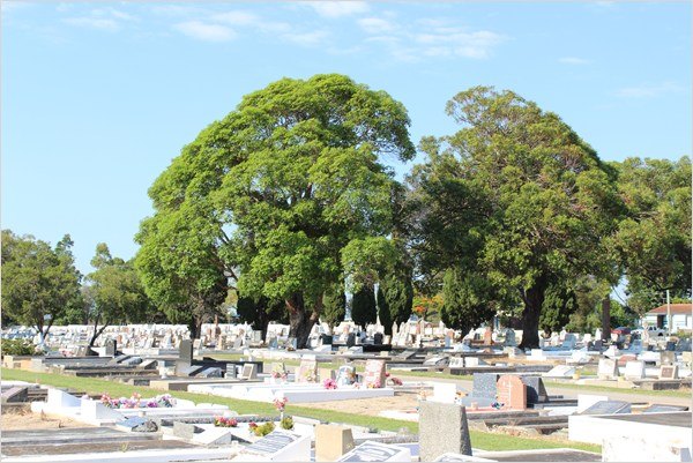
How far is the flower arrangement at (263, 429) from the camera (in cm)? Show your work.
Edges: (248, 429), (275, 427)
Physical span: about 39.4 cm
Span in the image = sqrt((275 - 248)^2 + (429 - 427)^2) = 27 px
Focal length: about 1070 px
Distance = focal length * physical span / span in the image = 1070 * 39.4 / 27 = 1561.4 cm
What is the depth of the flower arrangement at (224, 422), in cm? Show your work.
Edges: (213, 421), (237, 423)
Physical span: about 39.5 cm
Span in the image = sqrt((237 - 213)^2 + (423 - 421)^2) = 24 px
Distance = focal length * physical span / span in the image = 1070 * 39.5 / 24 = 1761.0 cm
